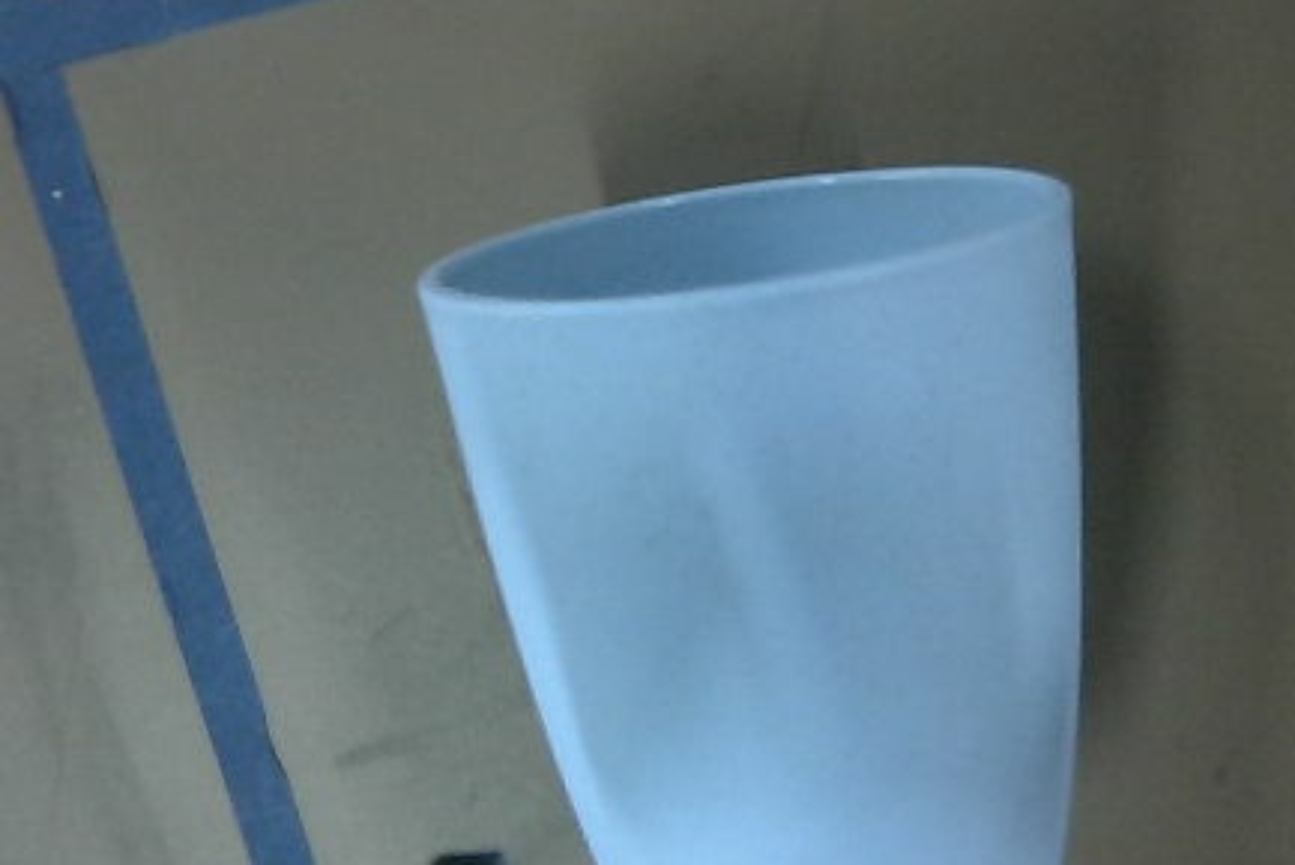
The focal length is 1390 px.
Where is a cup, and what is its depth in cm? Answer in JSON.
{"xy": [770, 414], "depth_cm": 13.8}
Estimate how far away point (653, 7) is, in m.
0.204
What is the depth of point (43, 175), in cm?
20.7
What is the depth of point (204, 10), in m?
0.204
